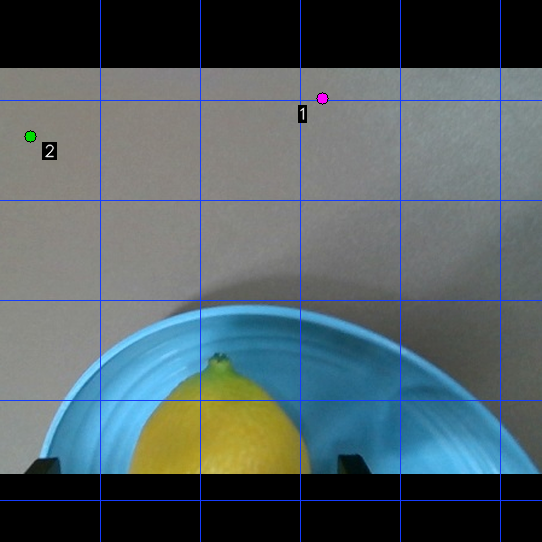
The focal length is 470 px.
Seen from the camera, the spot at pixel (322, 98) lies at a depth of 17.1 centimetres.
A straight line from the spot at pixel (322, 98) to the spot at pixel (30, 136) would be 12.8 centimetres long.
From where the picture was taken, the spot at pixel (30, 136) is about 20.0 centimetres away.
